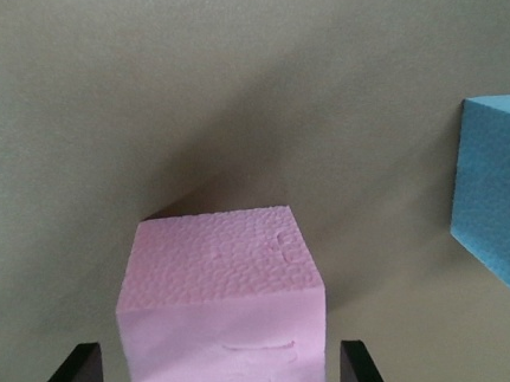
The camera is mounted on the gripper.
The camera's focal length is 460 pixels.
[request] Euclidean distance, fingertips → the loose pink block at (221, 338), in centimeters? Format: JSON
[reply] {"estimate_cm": 3.8}
